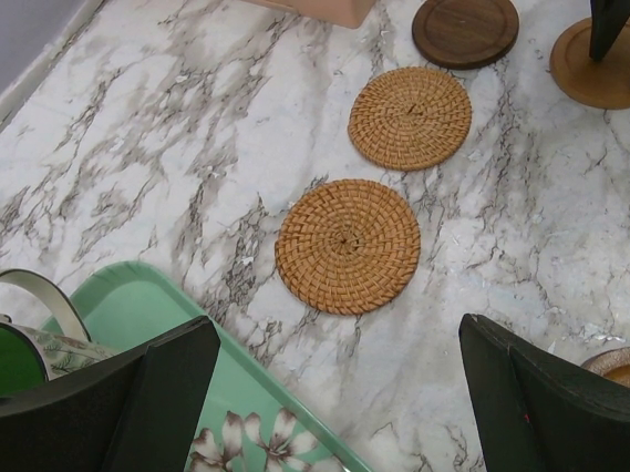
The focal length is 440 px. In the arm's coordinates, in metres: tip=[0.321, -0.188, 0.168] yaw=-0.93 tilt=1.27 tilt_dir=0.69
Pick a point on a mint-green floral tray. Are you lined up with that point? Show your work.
Mint-green floral tray: at (269, 451)
Going straight down, the gripper lands at: (385, 384)
Error right in the image ≈ -0.076 m
Error up in the image ≈ -0.040 m
Image right, in the arm's axes = (cos(yaw), sin(yaw)) = (cos(-0.93), sin(-0.93)) = (0.598, -0.802)
Image up, in the arm's axes = (-sin(yaw), cos(yaw)) = (0.802, 0.598)
Move = error right × image right + error up × image up = -0.076 × (0.598, -0.802) + (-0.040) × (0.802, 0.598) = (-0.078, 0.037) m
Target = tip + move = (0.321, -0.188) + (-0.078, 0.037) = (0.243, -0.151) m
Distance to move = √((-0.078)² + 0.037²) = 0.086 m
Lined up (within 0.02 m)? 0.086 ≥ 0.02, so no
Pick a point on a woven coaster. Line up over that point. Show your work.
Woven coaster: at (348, 246)
Going straight down, the gripper lands at: (385, 384)
Error right in the image ≈ -0.023 m
Error up in the image ≈ 0.098 m
Image right, in the arm's axes = (cos(yaw), sin(yaw)) = (cos(-0.93), sin(-0.93)) = (0.598, -0.802)
Image up, in the arm's axes = (-sin(yaw), cos(yaw)) = (0.802, 0.598)
Move = error right × image right + error up × image up = -0.023 × (0.598, -0.802) + 0.098 × (0.802, 0.598) = (0.065, 0.077) m
Target = tip + move = (0.321, -0.188) + (0.065, 0.077) = (0.386, -0.111) m
Distance to move = √(0.065² + 0.077²) = 0.101 m
Already lined up (within 0.02 m)? 0.101 ≥ 0.02, so no
